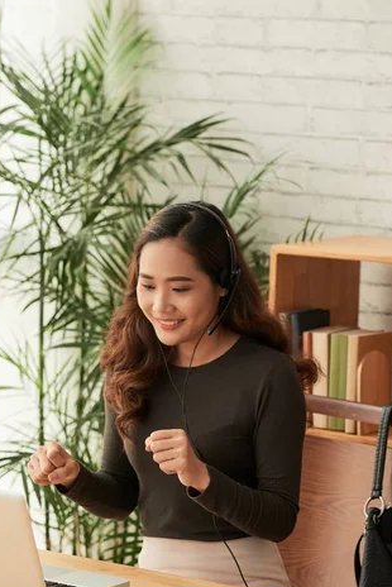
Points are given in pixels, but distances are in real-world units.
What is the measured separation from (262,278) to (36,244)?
29.5 inches

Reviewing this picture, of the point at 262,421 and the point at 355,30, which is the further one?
the point at 355,30

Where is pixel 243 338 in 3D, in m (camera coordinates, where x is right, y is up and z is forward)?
(0.10, -0.09, 4.02)

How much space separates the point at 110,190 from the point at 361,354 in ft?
4.99

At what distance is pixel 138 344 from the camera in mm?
4060

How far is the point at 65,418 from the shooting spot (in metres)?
6.06

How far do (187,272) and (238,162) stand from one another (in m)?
2.31

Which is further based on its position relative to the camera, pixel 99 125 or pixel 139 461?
pixel 99 125

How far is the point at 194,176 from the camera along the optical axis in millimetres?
6219

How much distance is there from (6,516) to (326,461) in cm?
137

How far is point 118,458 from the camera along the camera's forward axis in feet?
13.4

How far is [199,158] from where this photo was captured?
20.3ft

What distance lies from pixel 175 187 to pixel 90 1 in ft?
2.10

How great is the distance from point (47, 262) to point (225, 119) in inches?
29.7

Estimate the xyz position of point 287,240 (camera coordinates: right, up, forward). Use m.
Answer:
(0.26, 0.15, 5.63)

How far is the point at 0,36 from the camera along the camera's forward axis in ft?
18.8

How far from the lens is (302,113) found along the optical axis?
5900 mm

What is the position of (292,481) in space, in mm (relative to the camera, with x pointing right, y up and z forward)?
(183, -355, 3759)

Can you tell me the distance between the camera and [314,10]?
230 inches

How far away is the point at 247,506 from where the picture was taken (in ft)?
11.7

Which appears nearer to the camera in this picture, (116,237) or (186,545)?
(186,545)
